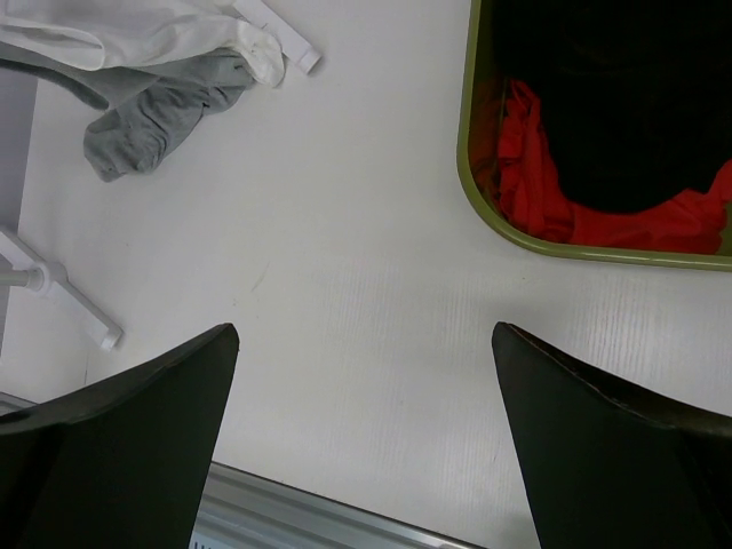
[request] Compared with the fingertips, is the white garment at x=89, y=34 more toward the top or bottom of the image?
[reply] top
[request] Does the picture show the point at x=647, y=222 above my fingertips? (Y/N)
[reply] Y
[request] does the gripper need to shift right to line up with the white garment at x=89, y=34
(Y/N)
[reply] N
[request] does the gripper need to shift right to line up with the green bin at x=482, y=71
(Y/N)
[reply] Y
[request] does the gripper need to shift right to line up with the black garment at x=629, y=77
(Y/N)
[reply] Y
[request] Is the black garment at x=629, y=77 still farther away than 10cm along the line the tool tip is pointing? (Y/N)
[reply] Y
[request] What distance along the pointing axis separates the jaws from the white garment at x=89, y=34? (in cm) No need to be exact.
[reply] 36cm
